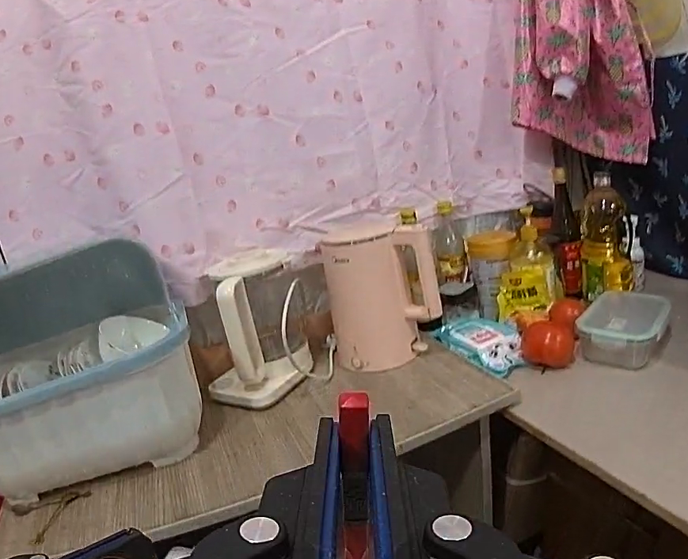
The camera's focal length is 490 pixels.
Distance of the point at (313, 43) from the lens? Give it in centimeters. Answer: 84.5 cm.
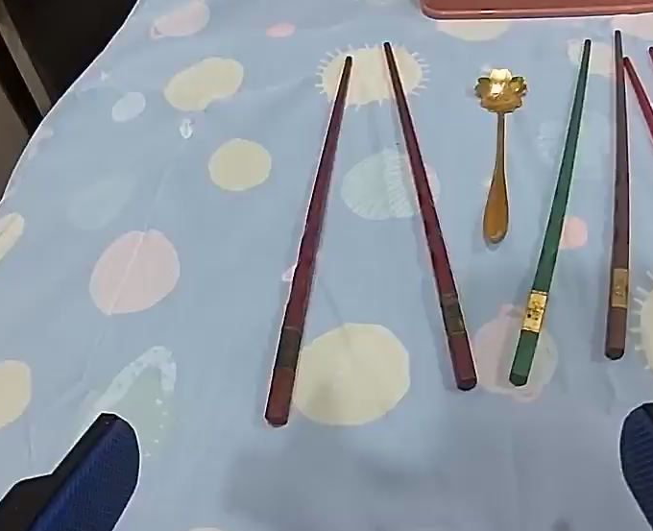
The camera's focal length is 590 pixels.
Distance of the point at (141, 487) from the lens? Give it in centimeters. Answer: 20.1 cm.
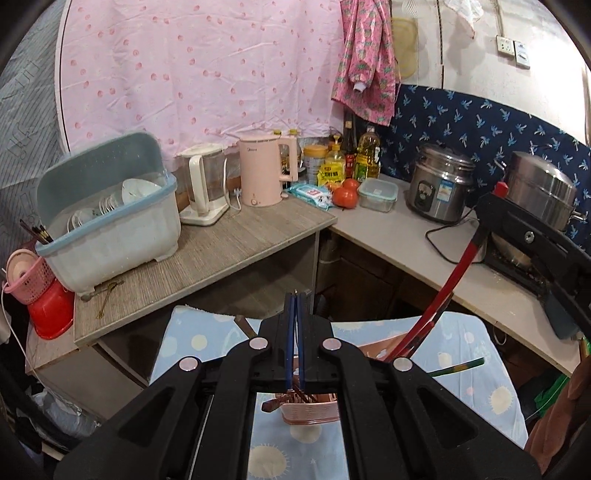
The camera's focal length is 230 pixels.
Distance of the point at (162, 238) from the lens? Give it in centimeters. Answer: 47.0 cm.
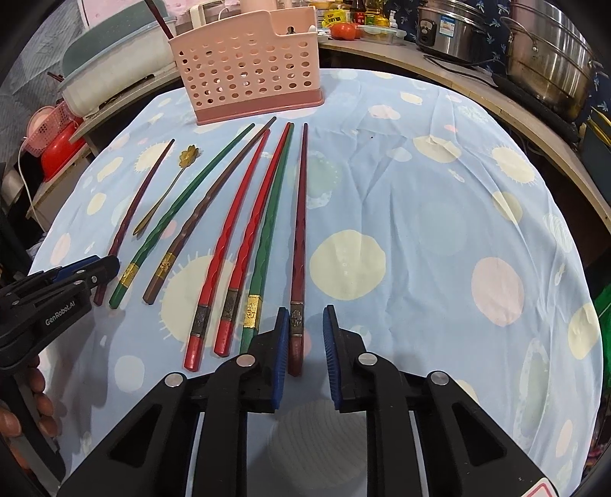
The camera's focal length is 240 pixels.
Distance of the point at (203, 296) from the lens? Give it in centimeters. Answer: 13.3 cm.
